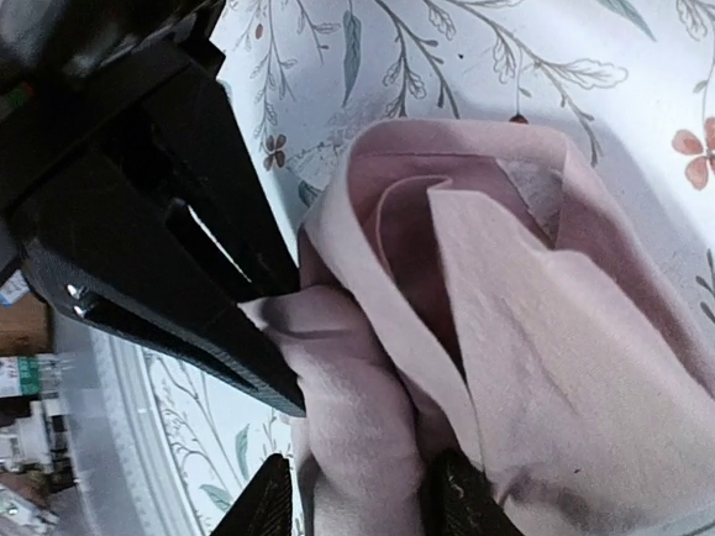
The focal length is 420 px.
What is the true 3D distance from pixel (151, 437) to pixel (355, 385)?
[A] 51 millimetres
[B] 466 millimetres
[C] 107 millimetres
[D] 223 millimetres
D
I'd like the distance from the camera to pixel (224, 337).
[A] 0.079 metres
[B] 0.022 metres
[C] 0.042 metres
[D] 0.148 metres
A
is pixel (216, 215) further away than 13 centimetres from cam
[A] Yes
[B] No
B
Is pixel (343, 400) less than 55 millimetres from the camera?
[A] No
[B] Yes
A
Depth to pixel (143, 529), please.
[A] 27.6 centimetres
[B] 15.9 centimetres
A
